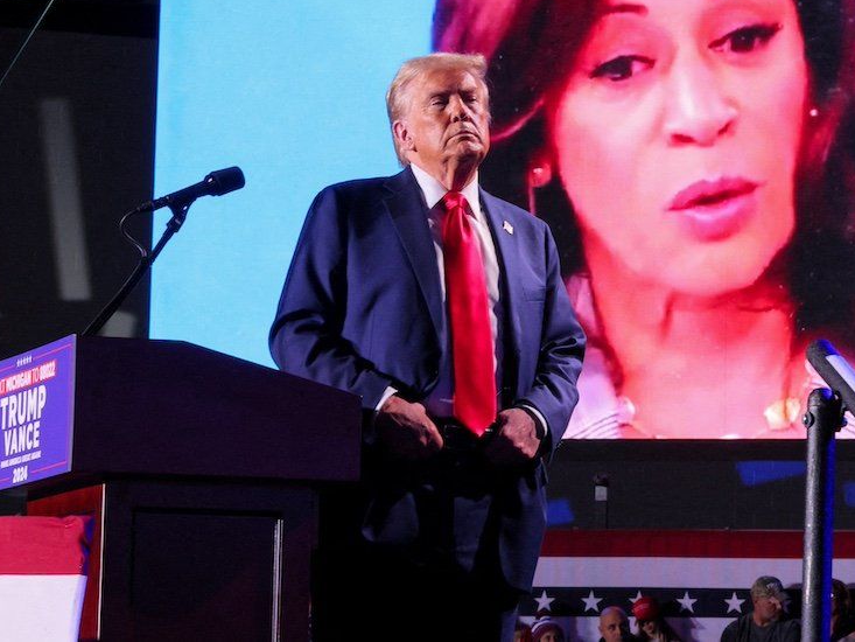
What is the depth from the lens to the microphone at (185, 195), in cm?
591.8
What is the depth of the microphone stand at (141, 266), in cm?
594.9
